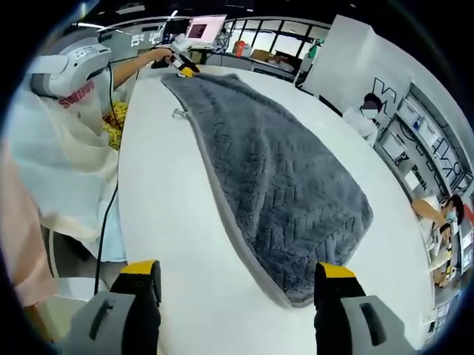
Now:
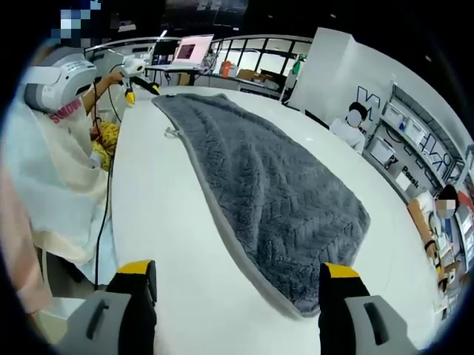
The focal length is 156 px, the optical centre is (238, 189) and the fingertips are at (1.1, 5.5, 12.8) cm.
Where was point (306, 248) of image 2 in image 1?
[304, 239]
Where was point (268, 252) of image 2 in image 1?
[266, 240]
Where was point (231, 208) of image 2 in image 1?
[234, 194]
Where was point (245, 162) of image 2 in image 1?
[252, 147]
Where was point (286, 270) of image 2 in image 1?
[282, 260]
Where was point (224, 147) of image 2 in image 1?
[232, 130]
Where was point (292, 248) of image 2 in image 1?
[291, 239]
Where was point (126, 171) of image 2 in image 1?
[133, 153]
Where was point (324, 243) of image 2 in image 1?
[323, 236]
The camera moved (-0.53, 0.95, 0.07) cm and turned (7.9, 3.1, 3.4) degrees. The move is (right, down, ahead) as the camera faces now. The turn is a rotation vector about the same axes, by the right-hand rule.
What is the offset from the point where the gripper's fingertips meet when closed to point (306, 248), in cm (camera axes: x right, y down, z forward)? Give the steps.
Same point in image 1: (304, 239)
Lens distortion: too large to triangulate
Depth by eye ~ 16.6 cm
Right of the camera ~ 8.2 cm
Down from the camera ~ 7.1 cm
From the fingertips = (right, down, depth) - fingertips = (8.2, 7.1, 16.6) - (1.1, 5.5, 12.8) = (7.1, 1.6, 3.8) cm
Is that point where the fingertips would close? no
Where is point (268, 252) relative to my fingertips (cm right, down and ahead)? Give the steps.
Same point in image 1: (266, 240)
Lens distortion: too large to triangulate
Depth by eye ~ 15.4 cm
Right of the camera ~ 3.2 cm
Down from the camera ~ 6.7 cm
From the fingertips = (right, down, depth) - fingertips = (3.2, 6.7, 15.4) - (1.1, 5.5, 12.8) = (2.1, 1.2, 2.6) cm
Is that point where the fingertips would close? no
